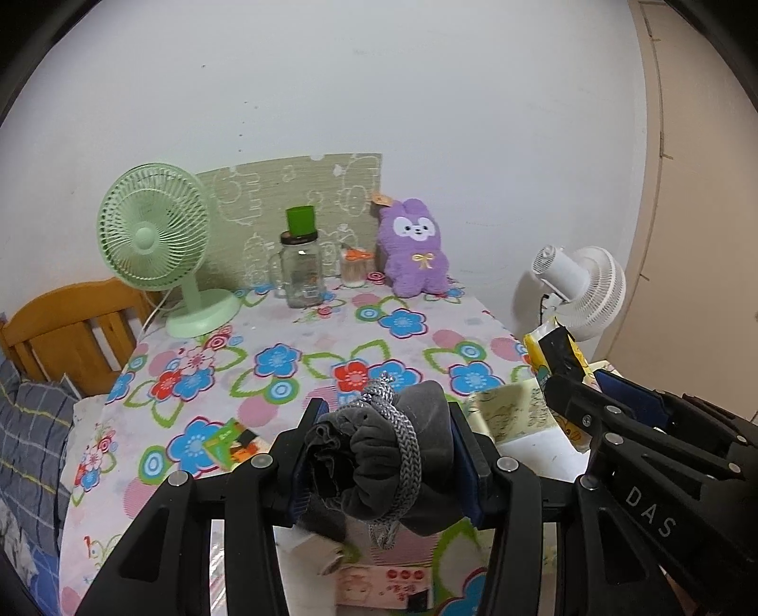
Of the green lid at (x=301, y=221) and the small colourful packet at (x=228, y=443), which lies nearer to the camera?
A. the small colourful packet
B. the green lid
A. the small colourful packet
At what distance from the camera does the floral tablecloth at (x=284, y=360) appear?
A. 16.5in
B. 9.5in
A. 16.5in
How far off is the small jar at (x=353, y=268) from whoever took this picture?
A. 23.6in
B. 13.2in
A. 23.6in
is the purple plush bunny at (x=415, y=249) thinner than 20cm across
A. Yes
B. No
A. Yes
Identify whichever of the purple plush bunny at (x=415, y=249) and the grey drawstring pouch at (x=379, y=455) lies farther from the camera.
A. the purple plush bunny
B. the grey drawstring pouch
A. the purple plush bunny
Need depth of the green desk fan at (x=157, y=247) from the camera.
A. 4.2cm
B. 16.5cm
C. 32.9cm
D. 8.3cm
C. 32.9cm
